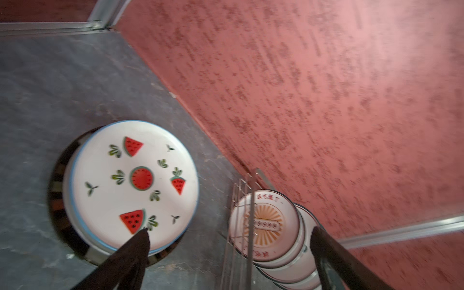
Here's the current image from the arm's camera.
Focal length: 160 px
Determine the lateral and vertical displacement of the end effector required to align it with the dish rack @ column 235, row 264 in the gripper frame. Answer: 1.5 cm right; 35.3 cm down.
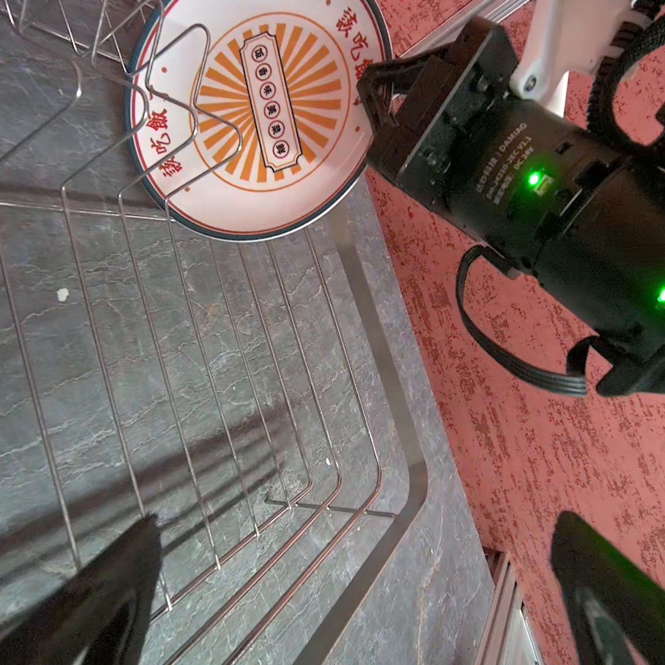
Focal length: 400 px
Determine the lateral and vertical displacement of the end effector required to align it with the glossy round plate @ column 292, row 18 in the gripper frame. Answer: 4.0 cm left; 13.0 cm up.
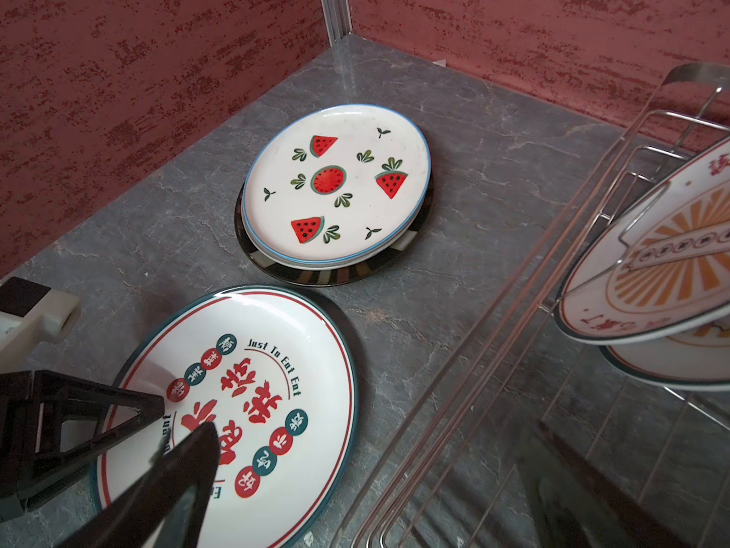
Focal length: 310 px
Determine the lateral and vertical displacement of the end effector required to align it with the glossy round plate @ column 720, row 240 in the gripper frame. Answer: 19.4 cm right; 2.4 cm up.
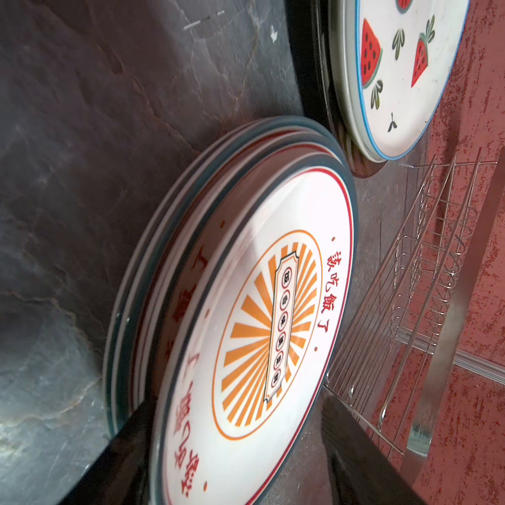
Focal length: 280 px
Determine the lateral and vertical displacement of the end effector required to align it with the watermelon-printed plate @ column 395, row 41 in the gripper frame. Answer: 11.2 cm right; 12.2 cm up.
